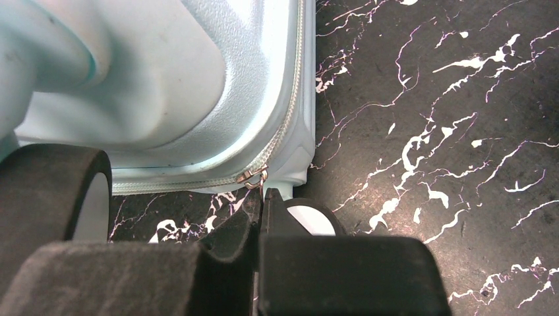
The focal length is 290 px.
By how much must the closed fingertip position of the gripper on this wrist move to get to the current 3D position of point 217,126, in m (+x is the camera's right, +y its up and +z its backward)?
(-0.019, 0.032, 0.029)

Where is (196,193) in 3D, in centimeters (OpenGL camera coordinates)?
(-7.7, -3.0, -26.4)

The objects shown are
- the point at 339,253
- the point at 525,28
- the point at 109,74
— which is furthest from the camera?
the point at 525,28

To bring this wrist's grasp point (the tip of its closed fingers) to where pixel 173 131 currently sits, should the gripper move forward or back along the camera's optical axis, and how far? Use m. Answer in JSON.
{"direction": "back", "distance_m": 0.035}

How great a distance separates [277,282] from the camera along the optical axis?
31 mm

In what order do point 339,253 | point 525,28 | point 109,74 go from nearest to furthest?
point 339,253 → point 109,74 → point 525,28

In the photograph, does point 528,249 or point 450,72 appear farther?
point 450,72

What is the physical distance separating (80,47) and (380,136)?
7.92 inches

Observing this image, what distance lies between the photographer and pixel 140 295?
0.097 ft

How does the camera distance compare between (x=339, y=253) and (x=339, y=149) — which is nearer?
(x=339, y=253)

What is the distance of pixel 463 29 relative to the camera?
0.227 meters

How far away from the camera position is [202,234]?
0.832 feet

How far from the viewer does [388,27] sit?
0.246 meters

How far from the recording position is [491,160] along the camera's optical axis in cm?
20.1

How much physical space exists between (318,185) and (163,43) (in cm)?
16.5

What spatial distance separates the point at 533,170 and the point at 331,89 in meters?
0.156

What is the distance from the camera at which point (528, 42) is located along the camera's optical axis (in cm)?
21.1

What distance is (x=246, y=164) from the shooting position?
138 millimetres

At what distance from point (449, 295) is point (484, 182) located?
0.081 meters

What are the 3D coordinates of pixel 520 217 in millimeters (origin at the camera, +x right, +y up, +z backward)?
(160, -38, -188)

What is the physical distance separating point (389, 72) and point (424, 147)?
0.226 ft

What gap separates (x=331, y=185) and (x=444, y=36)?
152mm

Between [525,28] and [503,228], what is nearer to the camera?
[503,228]

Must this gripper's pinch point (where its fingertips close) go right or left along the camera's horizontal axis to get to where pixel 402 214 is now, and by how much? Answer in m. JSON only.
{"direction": "right", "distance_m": 0.098}

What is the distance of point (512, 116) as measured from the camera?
20.3cm

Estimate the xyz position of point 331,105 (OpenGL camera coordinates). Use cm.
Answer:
(4.4, 4.8, -24.5)

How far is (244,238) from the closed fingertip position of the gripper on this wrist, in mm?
71
